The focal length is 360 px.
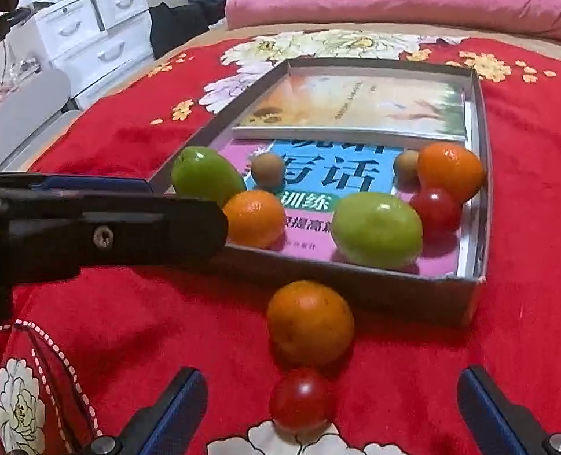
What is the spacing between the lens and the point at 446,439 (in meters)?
0.117

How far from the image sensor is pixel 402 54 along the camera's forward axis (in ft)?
1.385

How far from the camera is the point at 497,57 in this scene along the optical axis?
0.374m

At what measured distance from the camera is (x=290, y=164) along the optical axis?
28.0cm

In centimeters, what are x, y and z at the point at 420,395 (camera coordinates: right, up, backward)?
(6.1, -7.4, -13.6)

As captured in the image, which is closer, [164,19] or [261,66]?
[261,66]

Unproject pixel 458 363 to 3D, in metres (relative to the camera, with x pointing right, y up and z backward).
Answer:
(0.081, -0.062, -0.140)

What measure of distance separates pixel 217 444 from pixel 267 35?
63.0 centimetres

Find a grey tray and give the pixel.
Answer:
(477, 214)

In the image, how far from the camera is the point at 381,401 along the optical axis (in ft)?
0.460

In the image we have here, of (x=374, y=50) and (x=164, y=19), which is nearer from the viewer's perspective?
(x=374, y=50)

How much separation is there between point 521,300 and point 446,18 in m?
0.665

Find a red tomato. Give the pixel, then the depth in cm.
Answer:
(299, 399), 14.0 cm

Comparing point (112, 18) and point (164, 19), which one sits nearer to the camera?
point (112, 18)

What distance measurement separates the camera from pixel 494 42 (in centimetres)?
40.4

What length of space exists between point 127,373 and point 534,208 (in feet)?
0.912

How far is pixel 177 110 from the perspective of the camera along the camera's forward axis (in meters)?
0.409

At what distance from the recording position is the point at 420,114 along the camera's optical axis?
29.1 cm

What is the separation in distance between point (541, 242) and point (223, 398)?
7.97 inches
